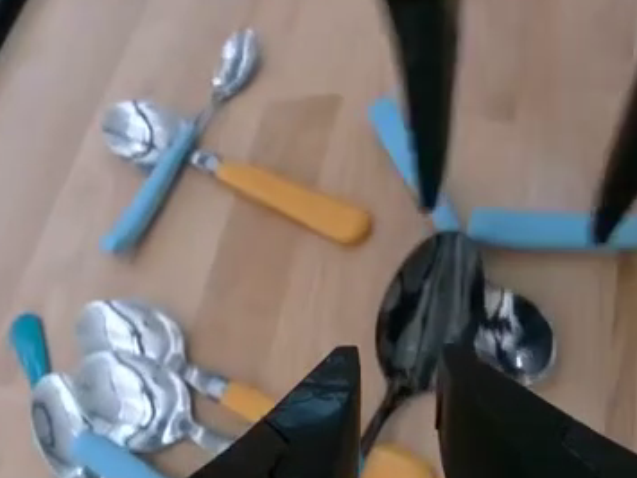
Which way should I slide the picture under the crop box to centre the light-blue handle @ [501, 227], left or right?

Left

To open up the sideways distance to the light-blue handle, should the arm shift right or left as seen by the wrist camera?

Left

